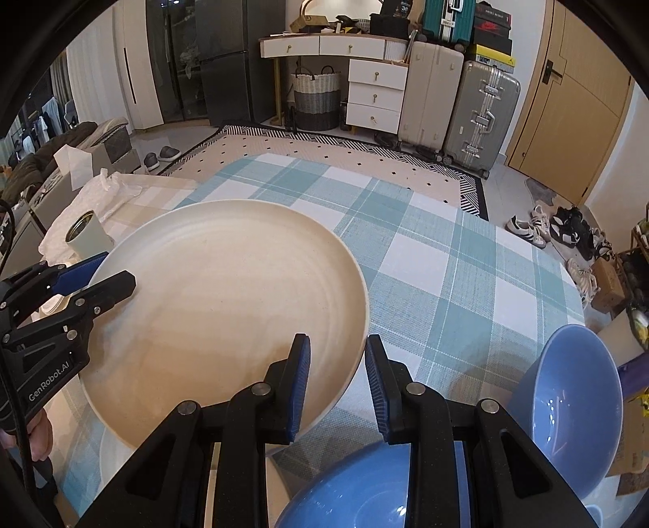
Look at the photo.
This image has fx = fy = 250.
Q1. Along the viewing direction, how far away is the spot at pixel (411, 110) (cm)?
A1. 130.1cm

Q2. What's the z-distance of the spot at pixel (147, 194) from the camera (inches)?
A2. 21.5in

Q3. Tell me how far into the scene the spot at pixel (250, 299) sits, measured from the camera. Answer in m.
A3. 0.163m

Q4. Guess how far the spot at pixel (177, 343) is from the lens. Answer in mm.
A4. 141mm

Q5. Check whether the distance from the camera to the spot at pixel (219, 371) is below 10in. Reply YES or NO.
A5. YES

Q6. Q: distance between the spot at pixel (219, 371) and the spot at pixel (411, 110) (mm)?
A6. 1745mm

